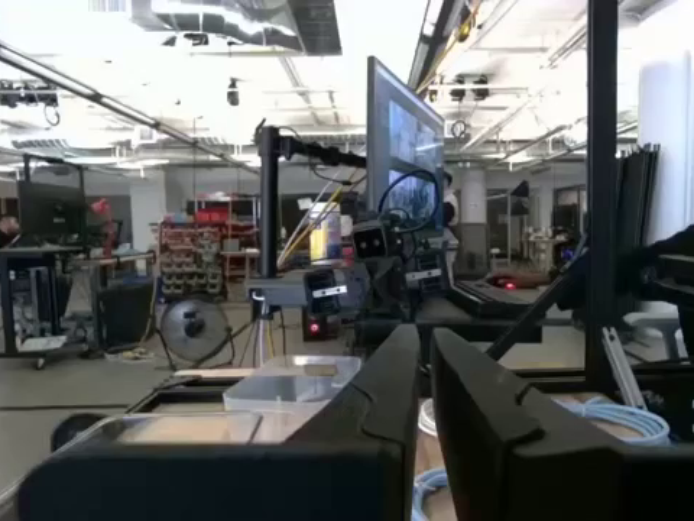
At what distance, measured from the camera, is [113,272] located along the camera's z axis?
150.45 inches

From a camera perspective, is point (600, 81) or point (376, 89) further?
point (376, 89)

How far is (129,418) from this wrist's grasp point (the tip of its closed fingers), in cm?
55.0

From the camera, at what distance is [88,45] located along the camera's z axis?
3562 millimetres

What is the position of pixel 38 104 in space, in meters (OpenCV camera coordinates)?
(-2.665, -1.349, 4.240)

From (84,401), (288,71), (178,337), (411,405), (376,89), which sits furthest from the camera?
(288,71)

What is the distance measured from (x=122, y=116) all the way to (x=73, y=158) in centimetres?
68.4

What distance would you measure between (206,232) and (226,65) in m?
1.456

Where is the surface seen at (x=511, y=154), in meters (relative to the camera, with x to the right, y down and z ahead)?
(1.559, -1.008, 4.331)

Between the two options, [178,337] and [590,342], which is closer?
[590,342]

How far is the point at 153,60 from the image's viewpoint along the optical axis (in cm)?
392.0

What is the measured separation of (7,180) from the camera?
462.5 centimetres

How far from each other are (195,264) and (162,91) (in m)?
1.719

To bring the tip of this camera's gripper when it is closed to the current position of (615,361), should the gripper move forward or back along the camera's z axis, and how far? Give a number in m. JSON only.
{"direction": "forward", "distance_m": 0.561}

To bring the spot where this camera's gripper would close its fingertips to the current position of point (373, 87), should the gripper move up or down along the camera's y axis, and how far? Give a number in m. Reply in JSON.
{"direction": "up", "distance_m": 0.322}

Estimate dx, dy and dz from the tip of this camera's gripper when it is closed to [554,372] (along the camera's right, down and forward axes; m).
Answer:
(0.326, 0.166, 0.640)

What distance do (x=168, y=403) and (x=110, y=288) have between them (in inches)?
125.46

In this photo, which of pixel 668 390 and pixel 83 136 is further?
pixel 83 136

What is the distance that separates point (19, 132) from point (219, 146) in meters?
1.762

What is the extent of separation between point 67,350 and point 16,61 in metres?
2.185

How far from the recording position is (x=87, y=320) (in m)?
3.552

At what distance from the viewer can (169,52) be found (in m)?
3.828

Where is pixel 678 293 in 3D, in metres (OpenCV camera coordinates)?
(0.610, 0.059, 0.809)

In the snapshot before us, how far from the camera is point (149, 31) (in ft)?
10.567

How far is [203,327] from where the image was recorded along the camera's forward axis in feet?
10.906

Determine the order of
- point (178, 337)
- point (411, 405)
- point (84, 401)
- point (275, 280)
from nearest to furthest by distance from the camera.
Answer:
point (411, 405) < point (275, 280) < point (84, 401) < point (178, 337)

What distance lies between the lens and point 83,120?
440.2cm
